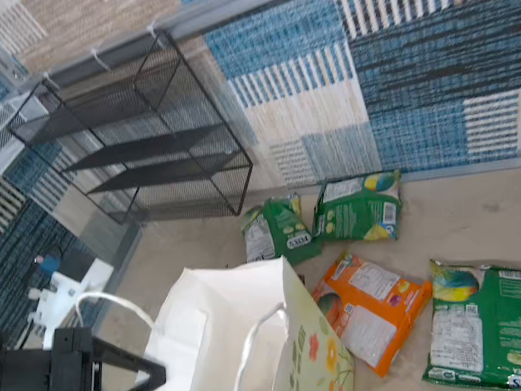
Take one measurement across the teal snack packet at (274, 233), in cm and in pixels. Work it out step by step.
Real size ≈ 11.4 cm
Endpoints: (244, 239), (306, 227)
Apparent size = √((306 - 244)² + (239 - 227)²) = 63 px
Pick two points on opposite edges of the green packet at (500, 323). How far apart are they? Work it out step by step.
Real size ≈ 14.0 cm
Endpoints: (495, 390), (505, 268)
Apparent size = √((505 - 495)² + (390 - 268)²) = 122 px
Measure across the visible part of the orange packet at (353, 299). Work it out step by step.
Real size ≈ 14.5 cm
Endpoints: (321, 280), (410, 332)
Apparent size = √((410 - 321)² + (332 - 280)²) = 103 px
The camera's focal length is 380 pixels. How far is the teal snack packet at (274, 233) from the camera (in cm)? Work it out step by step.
Distance from the camera = focal length × real size / apparent size = 380 × 11.4 / 63 = 68.8 cm
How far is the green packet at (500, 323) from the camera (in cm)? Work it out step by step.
Distance from the camera = focal length × real size / apparent size = 380 × 14.0 / 122 = 43.6 cm
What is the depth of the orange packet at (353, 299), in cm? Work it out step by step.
Distance from the camera = focal length × real size / apparent size = 380 × 14.5 / 103 = 53.5 cm
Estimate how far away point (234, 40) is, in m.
0.609
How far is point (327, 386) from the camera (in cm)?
39.4
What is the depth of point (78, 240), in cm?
89.4
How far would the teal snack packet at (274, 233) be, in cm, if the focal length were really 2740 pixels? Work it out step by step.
Distance from the camera = focal length × real size / apparent size = 2740 × 11.4 / 63 = 495.8 cm
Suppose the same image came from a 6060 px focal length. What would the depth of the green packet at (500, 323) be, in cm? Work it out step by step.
Distance from the camera = focal length × real size / apparent size = 6060 × 14.0 / 122 = 695.4 cm
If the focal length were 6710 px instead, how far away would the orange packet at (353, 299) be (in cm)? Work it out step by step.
Distance from the camera = focal length × real size / apparent size = 6710 × 14.5 / 103 = 944.6 cm
